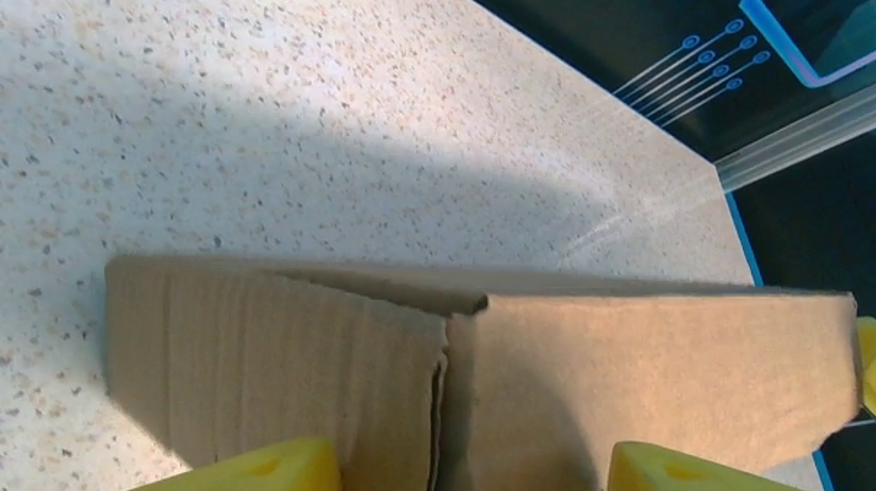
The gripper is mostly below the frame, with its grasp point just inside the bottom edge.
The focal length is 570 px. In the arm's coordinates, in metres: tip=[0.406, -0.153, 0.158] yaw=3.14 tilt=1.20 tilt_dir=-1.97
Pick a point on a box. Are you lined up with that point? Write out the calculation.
Box: pixel (474, 394)
Spot straight below the gripper: (471, 469)
Error right in the image: about -0.013 m
Error up in the image: about 0.007 m
Image right, in the arm's axes = (cos(yaw), sin(yaw)) = (cos(3.14), sin(3.14)) = (-1.000, 0.002)
Image up, in the arm's axes = (-sin(yaw), cos(yaw)) = (-0.002, -1.000)
Move = error right * image right + error up * image up = -0.013 * (-1.000, 0.002) + 0.007 * (-0.002, -1.000) = (0.013, -0.007) m
New position = tip + move = (0.406, -0.153) + (0.013, -0.007) = (0.419, -0.160) m
Distance to move = sqrt(0.013^2 + (-0.007)^2) = 0.015 m
Lined up (within 0.02 m)? 0.015 < 0.02, so yes
